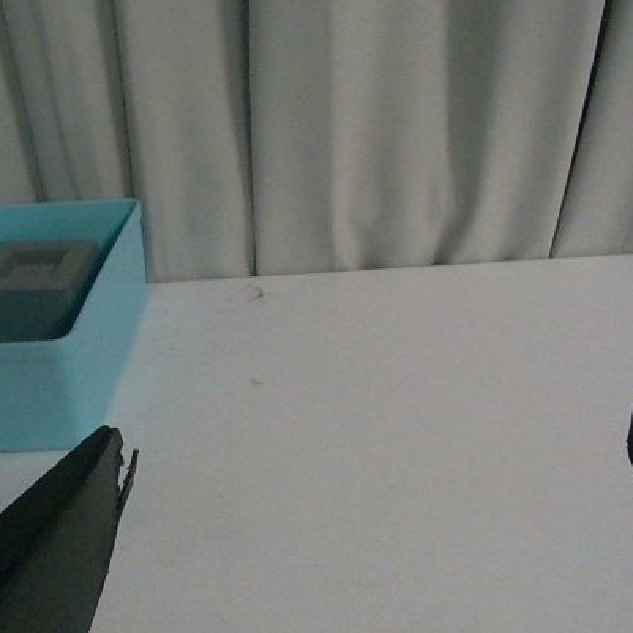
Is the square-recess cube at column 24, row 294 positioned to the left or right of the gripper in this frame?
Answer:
Left
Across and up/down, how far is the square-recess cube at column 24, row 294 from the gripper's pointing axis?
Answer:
Left 225 mm, down 178 mm
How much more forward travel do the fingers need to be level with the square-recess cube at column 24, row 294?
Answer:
345 mm
